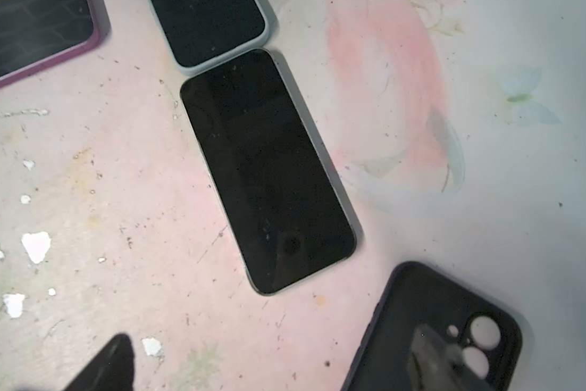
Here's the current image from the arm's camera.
| Wrist image vertical direction from the tool axis for the back black case near (387, 354) | down |
